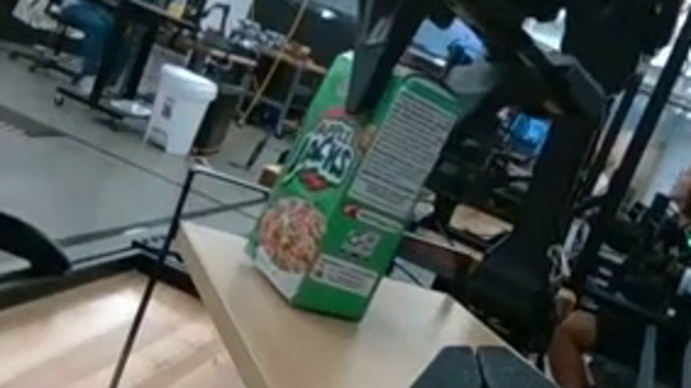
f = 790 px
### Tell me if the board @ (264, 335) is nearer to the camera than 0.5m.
Yes

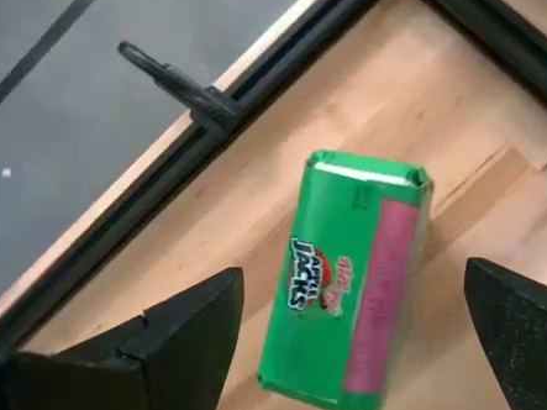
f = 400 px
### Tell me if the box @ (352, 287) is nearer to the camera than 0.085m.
No

